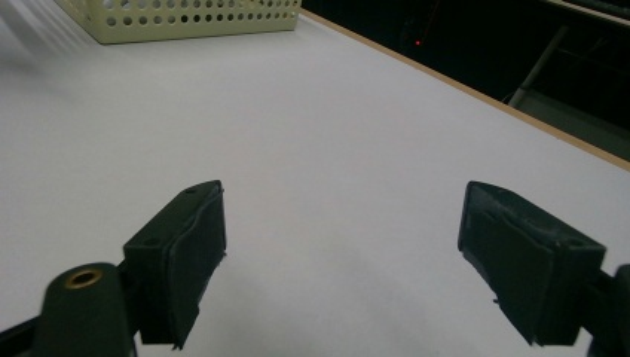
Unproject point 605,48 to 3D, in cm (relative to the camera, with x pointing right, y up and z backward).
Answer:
(119.0, 53.1, -131.4)

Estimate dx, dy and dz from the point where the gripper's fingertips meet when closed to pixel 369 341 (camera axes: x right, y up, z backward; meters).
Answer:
(0.017, -0.070, -0.039)

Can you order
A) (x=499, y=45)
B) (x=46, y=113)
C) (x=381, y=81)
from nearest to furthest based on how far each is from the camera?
(x=46, y=113)
(x=381, y=81)
(x=499, y=45)

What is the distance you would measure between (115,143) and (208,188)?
0.17 m

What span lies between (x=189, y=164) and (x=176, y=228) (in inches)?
6.18

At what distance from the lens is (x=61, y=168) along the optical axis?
7.50 inches

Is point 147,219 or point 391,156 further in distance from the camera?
point 391,156

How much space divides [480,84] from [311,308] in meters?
1.84

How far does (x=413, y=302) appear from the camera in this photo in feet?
0.56

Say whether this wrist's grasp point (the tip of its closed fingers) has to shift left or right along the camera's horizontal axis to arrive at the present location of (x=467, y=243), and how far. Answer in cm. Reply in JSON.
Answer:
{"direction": "right", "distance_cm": 3.5}

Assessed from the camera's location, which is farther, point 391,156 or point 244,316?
point 391,156

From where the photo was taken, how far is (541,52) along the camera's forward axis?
142.1cm

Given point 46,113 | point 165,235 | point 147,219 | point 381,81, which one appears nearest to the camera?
point 165,235

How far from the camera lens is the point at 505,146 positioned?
1.102ft

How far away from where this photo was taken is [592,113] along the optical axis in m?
1.42

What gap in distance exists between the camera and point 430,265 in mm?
193

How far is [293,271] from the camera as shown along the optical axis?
0.561 feet

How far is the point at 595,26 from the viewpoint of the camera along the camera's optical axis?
0.88 m

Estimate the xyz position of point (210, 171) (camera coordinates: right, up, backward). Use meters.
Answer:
(-0.069, 0.004, -0.215)

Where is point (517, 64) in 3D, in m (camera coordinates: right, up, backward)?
(0.957, 0.534, -1.509)

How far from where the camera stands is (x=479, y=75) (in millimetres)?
1674

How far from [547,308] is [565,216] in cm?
24.8

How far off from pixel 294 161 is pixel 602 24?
1086 mm

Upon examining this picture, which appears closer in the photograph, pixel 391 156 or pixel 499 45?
pixel 391 156

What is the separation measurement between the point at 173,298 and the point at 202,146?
7.17 inches

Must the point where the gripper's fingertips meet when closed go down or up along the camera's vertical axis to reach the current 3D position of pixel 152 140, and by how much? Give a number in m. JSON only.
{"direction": "up", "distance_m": 0.033}

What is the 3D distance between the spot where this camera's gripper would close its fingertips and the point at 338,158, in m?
0.15
